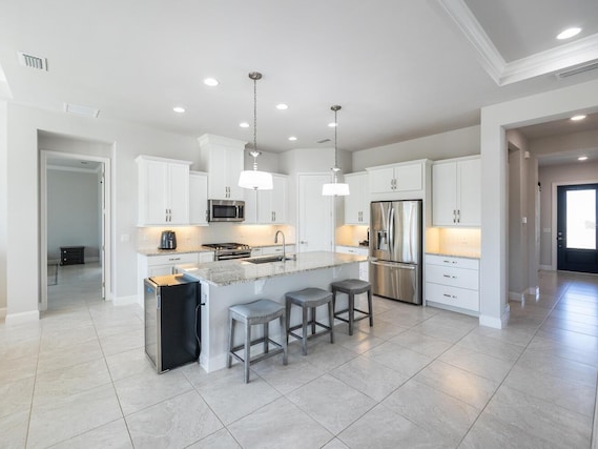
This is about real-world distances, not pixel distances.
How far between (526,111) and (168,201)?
206 inches

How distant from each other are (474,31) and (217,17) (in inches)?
85.1

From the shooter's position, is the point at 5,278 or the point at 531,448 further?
the point at 5,278

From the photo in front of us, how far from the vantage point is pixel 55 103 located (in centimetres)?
385

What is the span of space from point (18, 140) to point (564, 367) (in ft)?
22.9

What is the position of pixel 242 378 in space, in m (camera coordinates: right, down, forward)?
(-0.52, 1.40, 2.66)

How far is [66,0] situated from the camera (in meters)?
2.04

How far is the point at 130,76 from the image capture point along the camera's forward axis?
3124mm

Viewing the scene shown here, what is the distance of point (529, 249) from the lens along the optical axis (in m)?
5.82

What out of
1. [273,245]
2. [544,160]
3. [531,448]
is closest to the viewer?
[531,448]

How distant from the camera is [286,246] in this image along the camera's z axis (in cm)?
617

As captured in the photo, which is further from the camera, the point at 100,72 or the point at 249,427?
the point at 100,72

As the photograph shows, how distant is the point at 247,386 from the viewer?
8.30 ft

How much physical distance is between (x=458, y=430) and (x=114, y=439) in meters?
2.32

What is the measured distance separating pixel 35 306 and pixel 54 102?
2825 mm

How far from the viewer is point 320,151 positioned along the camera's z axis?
6.30 metres

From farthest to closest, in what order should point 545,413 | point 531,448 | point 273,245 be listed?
1. point 273,245
2. point 545,413
3. point 531,448

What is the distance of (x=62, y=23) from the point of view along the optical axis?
2.28 metres

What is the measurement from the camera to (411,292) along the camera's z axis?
4926mm

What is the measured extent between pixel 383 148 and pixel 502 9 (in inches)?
149

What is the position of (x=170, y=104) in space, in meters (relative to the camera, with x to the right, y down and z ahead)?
(-1.74, -1.62, 3.91)

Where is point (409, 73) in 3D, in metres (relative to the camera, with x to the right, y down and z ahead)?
(1.16, -1.60, 3.13)

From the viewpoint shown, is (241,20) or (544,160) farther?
(544,160)
